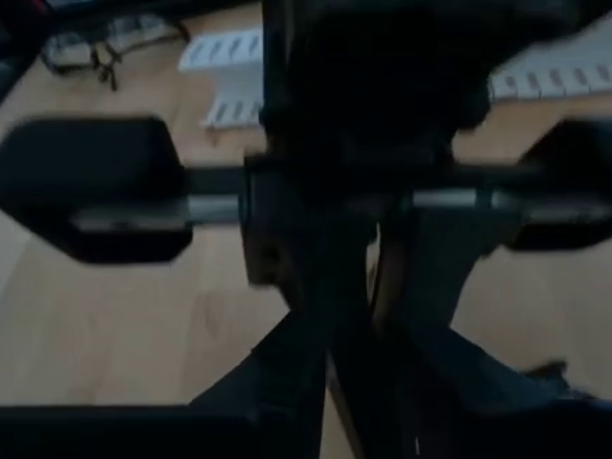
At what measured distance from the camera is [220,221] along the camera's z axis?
0.427 ft

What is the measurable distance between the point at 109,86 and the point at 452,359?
1.432 feet

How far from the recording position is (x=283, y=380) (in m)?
0.07

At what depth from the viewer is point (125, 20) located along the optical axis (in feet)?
1.52

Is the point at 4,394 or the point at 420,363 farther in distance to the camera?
the point at 4,394

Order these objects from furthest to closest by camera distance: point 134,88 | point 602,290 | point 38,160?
1. point 134,88
2. point 602,290
3. point 38,160

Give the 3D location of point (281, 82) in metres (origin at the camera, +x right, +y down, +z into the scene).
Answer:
(-0.006, -0.036, 0.111)

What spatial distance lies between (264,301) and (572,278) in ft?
0.48

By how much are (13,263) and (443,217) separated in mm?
281

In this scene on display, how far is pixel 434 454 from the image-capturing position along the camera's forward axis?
7.2cm

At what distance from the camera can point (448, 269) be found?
129 mm

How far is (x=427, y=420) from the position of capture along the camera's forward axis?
0.07 metres

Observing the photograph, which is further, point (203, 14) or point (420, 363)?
point (203, 14)

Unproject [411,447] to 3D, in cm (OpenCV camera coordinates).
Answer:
(2.0, 4.1, 8.3)

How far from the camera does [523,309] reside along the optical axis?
0.20 meters

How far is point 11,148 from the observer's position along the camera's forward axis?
10.7 cm

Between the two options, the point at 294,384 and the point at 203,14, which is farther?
the point at 203,14

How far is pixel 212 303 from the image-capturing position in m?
0.24

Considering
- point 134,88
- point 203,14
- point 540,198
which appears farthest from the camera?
point 203,14

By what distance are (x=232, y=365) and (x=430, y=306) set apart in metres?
0.12

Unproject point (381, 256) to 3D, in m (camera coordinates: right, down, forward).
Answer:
(0.023, 0.008, 0.134)

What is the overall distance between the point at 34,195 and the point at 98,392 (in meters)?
0.15

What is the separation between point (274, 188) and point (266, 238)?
0.045 ft
